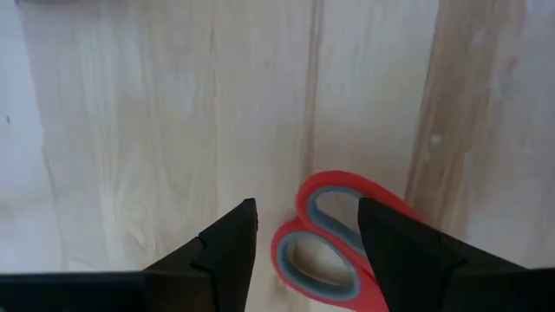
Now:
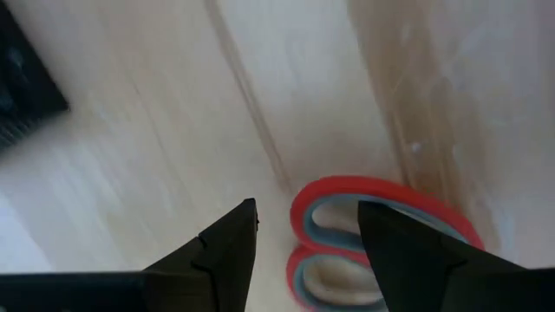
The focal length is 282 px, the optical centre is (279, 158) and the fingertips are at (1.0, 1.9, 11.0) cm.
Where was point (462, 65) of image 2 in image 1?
[510, 85]
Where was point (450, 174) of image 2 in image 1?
[452, 175]
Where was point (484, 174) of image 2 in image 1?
[480, 185]
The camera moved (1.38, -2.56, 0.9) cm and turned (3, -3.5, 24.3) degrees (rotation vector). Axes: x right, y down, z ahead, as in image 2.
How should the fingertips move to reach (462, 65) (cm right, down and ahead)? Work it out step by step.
Same point in image 1: (510, 85)
Lens distortion: small
Corrected for the turn = (510, 85) rotated by (-3, 3.5, -24.3) degrees = (484, 3)
Parallax in y = 3 - 65 = -62 px
Pixels from centre = 3 - 158 = -155 px
Depth = (focal length * move down - pixels from centre * move ahead) / parallax = (282 * (-2.56) - (-155) * 0.9) / (-62) = (-721.92 - (-139.5)) / (-62) = -582.42 / (-62) = 9.4 cm
Right of the camera = (x - centre x) * depth / focal length = (462 - 279) * 9.4 / 282 = 6.1 cm
Down from the camera = (y - centre y) * depth / focal length = (65 - 158) * 9.4 / 282 = -3.1 cm
From the fingertips = (right, down, depth) - fingertips = (6.1, -3.1, 9.4) - (1.0, 1.9, 11.0) = (5.1, -5.0, -1.6) cm
Between the fingers? no
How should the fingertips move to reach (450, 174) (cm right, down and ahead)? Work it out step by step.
Same point in image 1: (452, 175)
Lens distortion: small
Corrected for the turn = (452, 175) rotated by (-3, 3.5, -24.3) degrees = (470, 111)
Parallax in y = 111 - 174 = -63 px
Pixels from centre = 111 - 158 = -47 px
Depth = (focal length * move down - pixels from centre * move ahead) / parallax = (282 * (-2.56) - (-47) * 0.9) / (-63) = (-721.92 - (-42.3)) / (-63) = -679.62 / (-63) = 10.8 cm
Right of the camera = (x - centre x) * depth / focal length = (450 - 279) * 10.8 / 282 = 6.5 cm
Down from the camera = (y - centre y) * depth / focal length = (174 - 158) * 10.8 / 282 = 0.6 cm
From the fingertips = (right, down, depth) - fingertips = (6.5, 0.6, 10.8) - (1.0, 1.9, 11.0) = (5.5, -1.3, -0.2) cm
Between the fingers? no
